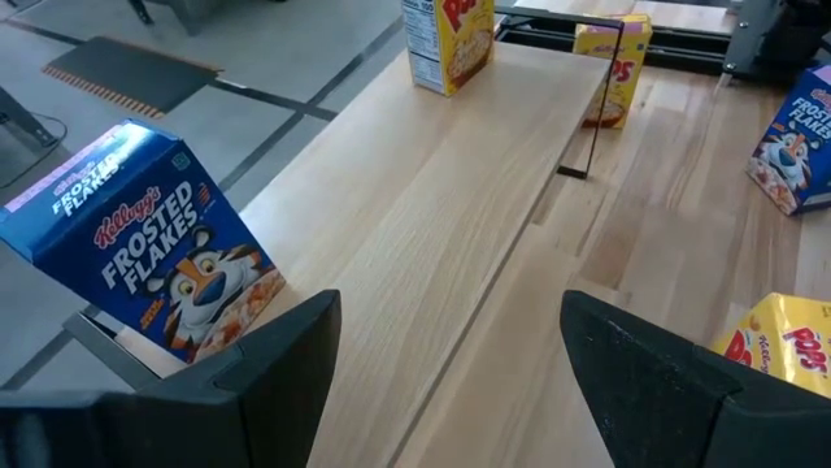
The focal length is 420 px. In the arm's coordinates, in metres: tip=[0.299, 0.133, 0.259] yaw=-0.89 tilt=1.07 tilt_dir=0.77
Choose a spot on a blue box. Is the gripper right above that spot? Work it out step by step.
Blue box: pixel (143, 254)
Where the gripper would land: (482, 441)
Gap right in the image ≈ -0.138 m
Gap up in the image ≈ 0.058 m
Image right, in the arm's axes = (cos(yaw), sin(yaw)) = (cos(-0.89), sin(-0.89)) = (0.629, -0.777)
Image up, in the arm's axes = (-sin(yaw), cos(yaw)) = (0.777, 0.629)
Move = gap right · image right + gap up · image up = -0.138 · (0.629, -0.777) + 0.058 · (0.777, 0.629) = (-0.042, 0.144) m
Goal = tip + move = (0.299, 0.133) + (-0.042, 0.144) = (0.257, 0.277) m
Distance to move = √((-0.042)² + 0.144²) = 0.150 m
Lined up (within 0.02 m)? 0.150 ≥ 0.02, so no
